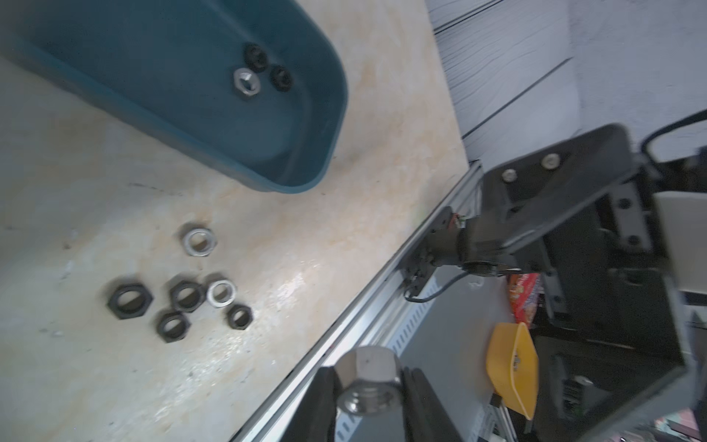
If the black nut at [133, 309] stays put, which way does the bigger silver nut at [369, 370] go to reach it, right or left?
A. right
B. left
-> B
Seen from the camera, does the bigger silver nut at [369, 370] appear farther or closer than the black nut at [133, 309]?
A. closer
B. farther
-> A
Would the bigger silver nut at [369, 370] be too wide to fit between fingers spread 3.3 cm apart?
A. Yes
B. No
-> B
